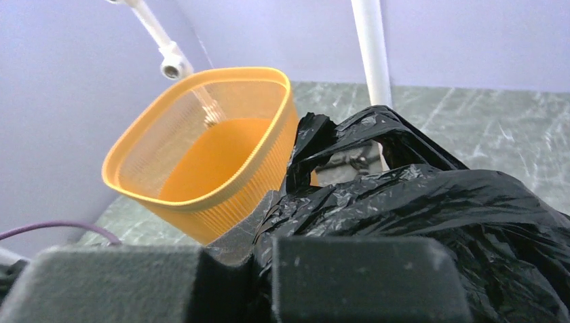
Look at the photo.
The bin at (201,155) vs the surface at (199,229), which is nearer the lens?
the surface at (199,229)
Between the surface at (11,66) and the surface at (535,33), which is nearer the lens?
the surface at (535,33)
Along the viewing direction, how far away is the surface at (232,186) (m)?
about 0.307 metres
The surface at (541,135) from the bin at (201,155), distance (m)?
about 0.641 metres
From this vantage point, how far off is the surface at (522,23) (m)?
about 0.539 metres
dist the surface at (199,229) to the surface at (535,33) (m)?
about 0.686 metres
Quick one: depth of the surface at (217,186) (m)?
about 0.583 metres
